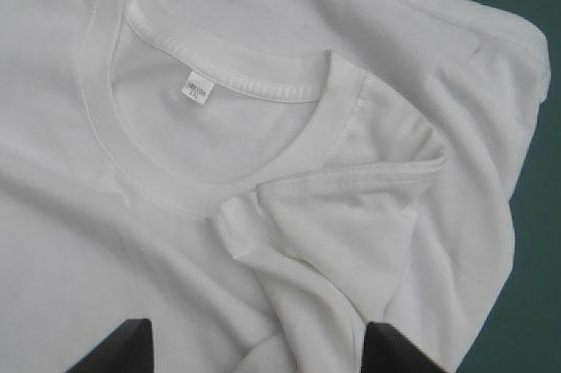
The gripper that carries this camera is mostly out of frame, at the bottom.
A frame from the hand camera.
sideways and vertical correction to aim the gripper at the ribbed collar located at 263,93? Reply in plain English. 0.5 centimeters to the right and 3.8 centimeters up, then it's aligned.
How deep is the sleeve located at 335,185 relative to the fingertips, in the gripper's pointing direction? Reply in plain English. Around 16.3 centimeters forward.
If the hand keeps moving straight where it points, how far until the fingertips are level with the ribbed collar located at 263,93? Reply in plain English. About 21.6 centimeters.
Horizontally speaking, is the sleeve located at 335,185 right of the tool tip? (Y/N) Y
